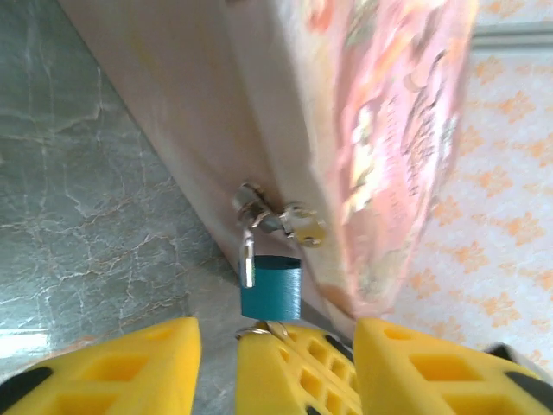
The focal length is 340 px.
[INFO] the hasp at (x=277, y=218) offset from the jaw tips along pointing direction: 35 mm.
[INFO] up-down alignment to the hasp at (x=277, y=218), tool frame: Up by 18 mm.
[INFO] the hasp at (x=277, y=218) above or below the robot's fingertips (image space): Above.
